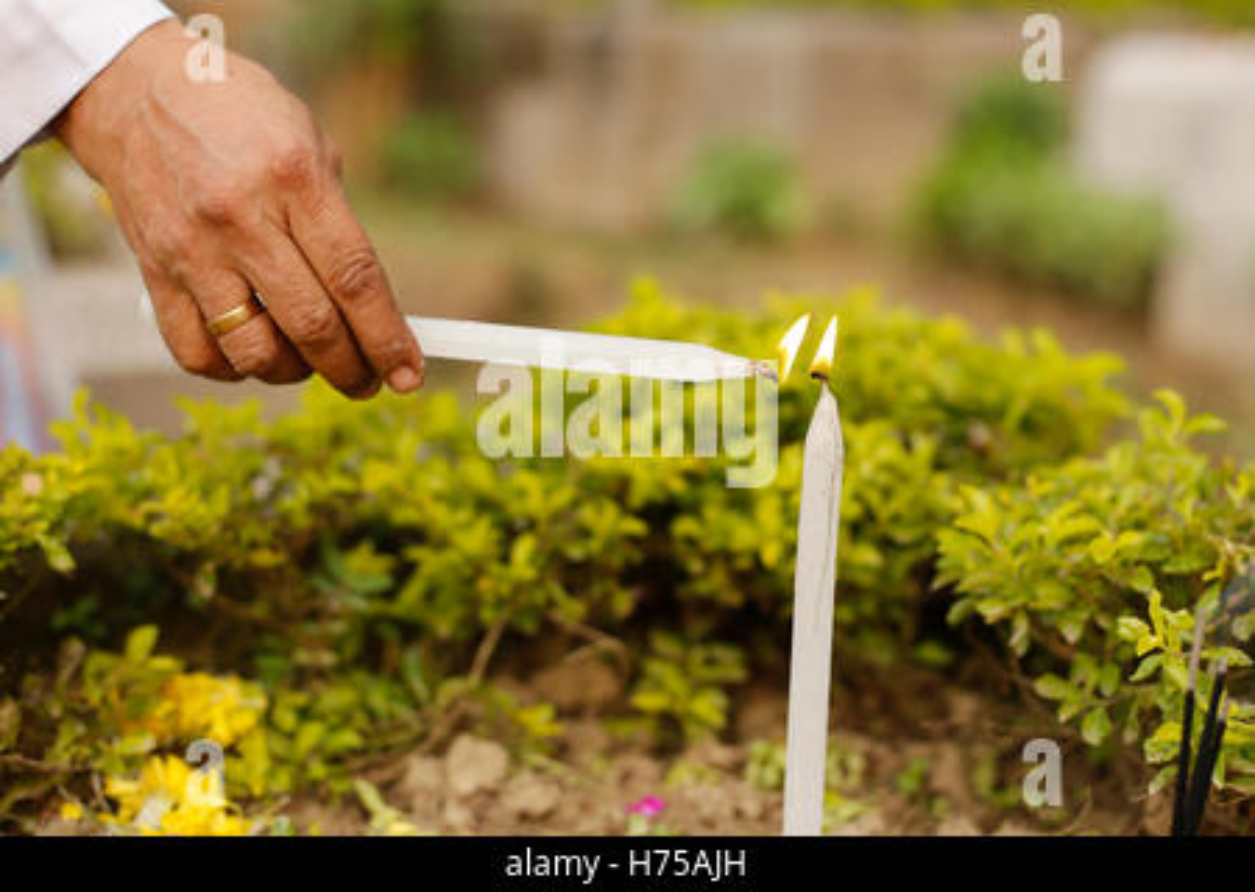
If you measured straight from the lit candle at pixel (815, 603) to the green shrub at pixel (1036, 204) with a ruler, what would you get? [centimetres] Number only. Answer: 240
How far off is the lit candle at pixel (815, 603) from whoever took this picture? [centimetres] Number only. Answer: 66
Depth-wise, the spot at pixel (888, 126) or the green shrub at pixel (1036, 204): which comes first? Answer: green shrub at pixel (1036, 204)
Camera distance of the spot at pixel (310, 20)? [centimetres] Number only. Answer: 375
Tell me how far into the scene the spot at pixel (322, 740) sits, measured from the camera. [centimetres] Number only. Answer: 87
Is the spot at pixel (1, 720) at less than 190 centimetres from the camera? (Y/N) Answer: Y
The spot at pixel (322, 740) is how far from the spot at pixel (310, 20)? [centimetres] Number only. Answer: 305
How far from the spot at pixel (888, 126) is the spot at pixel (1, 720)? [centimetres] Number only. Answer: 293
